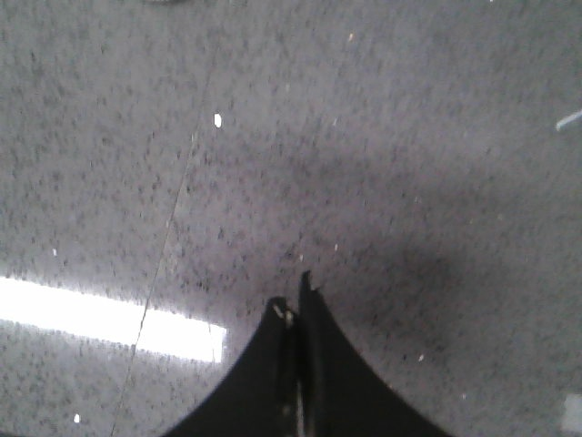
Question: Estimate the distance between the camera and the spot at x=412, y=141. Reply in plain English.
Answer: Its depth is about 12.7 in.

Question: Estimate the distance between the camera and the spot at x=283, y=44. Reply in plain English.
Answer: Its depth is about 12.8 in.

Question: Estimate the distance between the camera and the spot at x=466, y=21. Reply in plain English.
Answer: Its depth is about 13.4 in.

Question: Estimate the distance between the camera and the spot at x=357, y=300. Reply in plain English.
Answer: Its depth is about 12.0 in.

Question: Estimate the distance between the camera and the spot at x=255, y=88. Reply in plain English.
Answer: Its depth is about 12.5 in.

